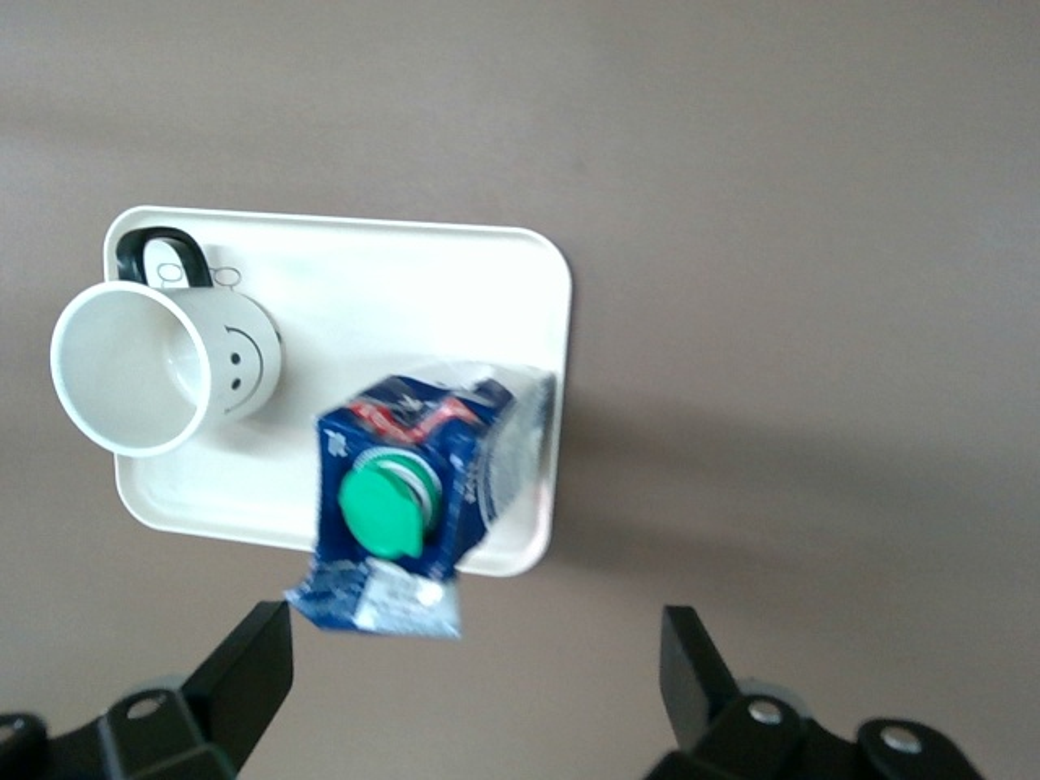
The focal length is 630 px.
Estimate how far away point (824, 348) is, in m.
0.37
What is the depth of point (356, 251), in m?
0.40
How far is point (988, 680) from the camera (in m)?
0.39
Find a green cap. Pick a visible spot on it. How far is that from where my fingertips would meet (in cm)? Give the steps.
Where the fingertips would meet: pixel (482, 621), depth ≈ 16.4 cm
Green cap: pixel (392, 491), depth ≈ 21.5 cm
Forward = object depth - fingertip depth = 21.5 - 16.4 = 5.1 cm
Right of the fingertips ≈ -3.4 cm
Down from the fingertips ≈ -2.6 cm
Straight-line distance = √(forward² + right² + down²) = √(5.1² + (-3.4)² + (-2.6)²) = 6.7 cm
